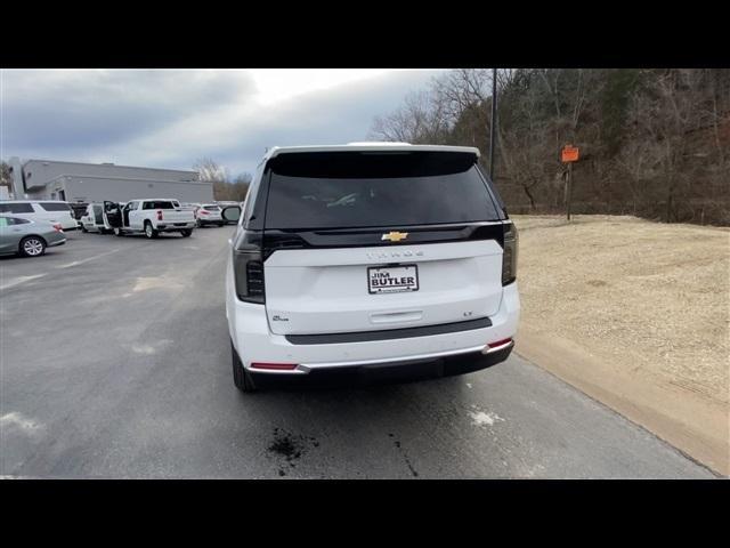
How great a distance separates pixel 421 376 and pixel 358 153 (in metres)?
1.50

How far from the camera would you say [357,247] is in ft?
7.77

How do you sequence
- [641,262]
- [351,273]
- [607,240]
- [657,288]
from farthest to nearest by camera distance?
[607,240] > [641,262] > [657,288] > [351,273]

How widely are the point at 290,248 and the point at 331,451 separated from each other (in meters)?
1.42

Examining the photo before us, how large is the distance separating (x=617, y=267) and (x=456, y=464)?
6.46m

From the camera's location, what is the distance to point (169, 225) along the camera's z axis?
19.2 m

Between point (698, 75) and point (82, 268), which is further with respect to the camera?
point (698, 75)

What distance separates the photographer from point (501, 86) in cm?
3900

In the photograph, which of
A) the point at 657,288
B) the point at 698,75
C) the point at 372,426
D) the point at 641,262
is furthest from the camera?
the point at 698,75

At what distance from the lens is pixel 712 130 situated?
967 inches

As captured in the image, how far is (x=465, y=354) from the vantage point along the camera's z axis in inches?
102

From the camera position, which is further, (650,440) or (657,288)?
(657,288)

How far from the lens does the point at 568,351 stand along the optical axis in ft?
14.2

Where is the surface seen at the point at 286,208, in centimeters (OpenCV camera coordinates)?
(-49, -41, 244)

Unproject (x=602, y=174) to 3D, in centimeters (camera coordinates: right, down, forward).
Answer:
(1931, -811, 3162)

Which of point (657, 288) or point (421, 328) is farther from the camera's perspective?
point (657, 288)

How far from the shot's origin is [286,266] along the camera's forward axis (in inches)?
91.2

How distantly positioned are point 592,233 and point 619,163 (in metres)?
21.2

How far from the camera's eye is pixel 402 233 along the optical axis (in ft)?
7.99

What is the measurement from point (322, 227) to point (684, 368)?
3.69 meters

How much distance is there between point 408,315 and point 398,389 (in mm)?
1297

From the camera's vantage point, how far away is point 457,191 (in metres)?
2.72

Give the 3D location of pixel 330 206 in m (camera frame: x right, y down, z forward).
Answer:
(-0.22, -0.43, 2.48)
